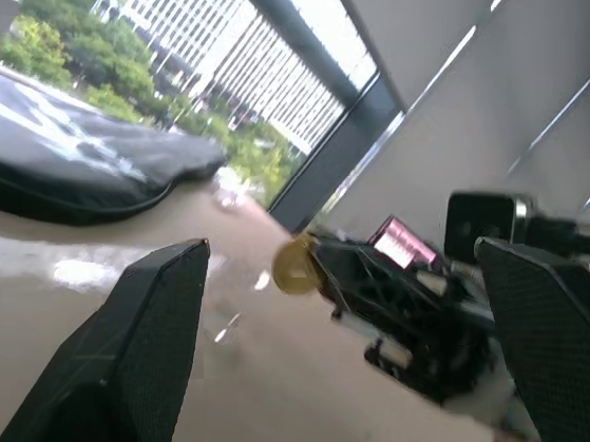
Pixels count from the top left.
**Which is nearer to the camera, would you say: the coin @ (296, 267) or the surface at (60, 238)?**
the coin @ (296, 267)

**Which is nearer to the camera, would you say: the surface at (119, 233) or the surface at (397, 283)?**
the surface at (397, 283)

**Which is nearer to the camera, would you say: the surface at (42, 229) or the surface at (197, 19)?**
the surface at (42, 229)

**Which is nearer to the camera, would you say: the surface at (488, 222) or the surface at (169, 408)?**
the surface at (169, 408)

